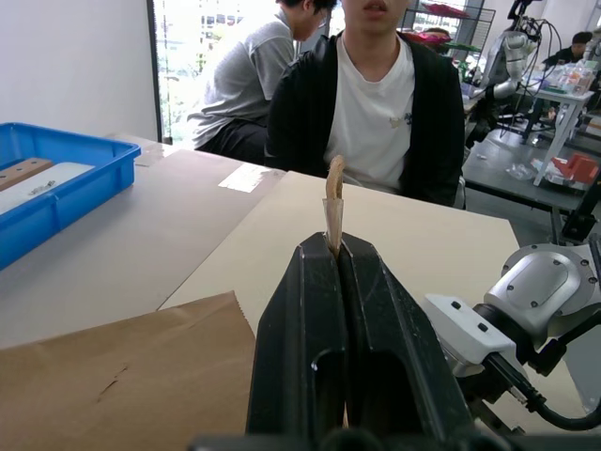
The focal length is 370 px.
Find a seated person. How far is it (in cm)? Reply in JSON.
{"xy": [377, 113], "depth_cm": 87.9}
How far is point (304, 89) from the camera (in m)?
0.889
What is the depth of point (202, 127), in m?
1.384
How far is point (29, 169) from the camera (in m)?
0.515
